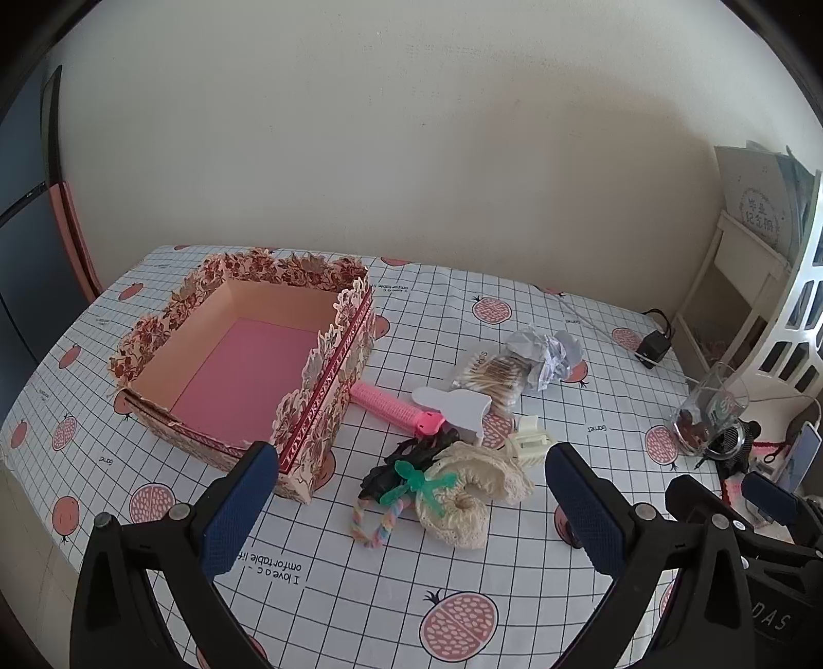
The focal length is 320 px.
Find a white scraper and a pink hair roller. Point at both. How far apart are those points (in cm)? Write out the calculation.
White scraper: at (453, 407), depth ≈ 32.2 cm
Pink hair roller: at (391, 409), depth ≈ 31.7 cm
Difference in the image plane ≈ 6.3 cm
Depth difference = 32.2 − 31.7 = 0.5 cm
Straight-line distance = √(difference in the image plane² + depth difference²) = √(6.3² + 0.5²) = 6.3 cm
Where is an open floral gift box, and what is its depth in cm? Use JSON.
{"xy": [329, 407], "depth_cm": 27.3}
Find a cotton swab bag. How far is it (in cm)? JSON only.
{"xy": [491, 379], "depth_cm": 34.2}
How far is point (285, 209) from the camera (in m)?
0.608
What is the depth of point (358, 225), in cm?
60.8
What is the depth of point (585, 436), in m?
0.325
